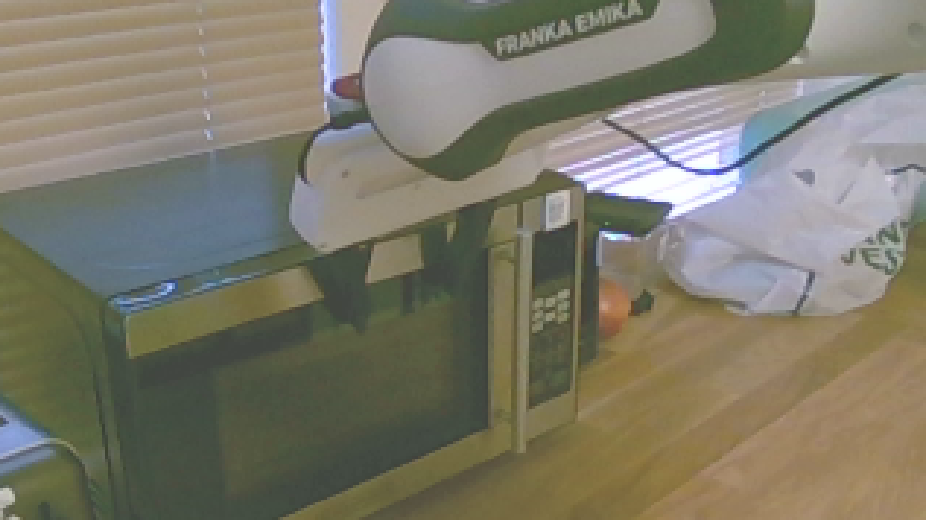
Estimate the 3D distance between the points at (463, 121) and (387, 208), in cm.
21.0
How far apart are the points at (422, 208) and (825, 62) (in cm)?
36.5
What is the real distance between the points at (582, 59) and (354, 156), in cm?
23.9
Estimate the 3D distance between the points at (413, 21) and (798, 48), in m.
0.195
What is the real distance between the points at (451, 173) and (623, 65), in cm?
12.7
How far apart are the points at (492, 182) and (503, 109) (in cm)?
27.0
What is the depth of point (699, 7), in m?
0.474
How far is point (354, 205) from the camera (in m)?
0.751
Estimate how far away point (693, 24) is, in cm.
47.8
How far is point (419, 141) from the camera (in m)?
0.590
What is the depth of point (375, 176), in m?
0.748
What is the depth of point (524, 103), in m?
0.544
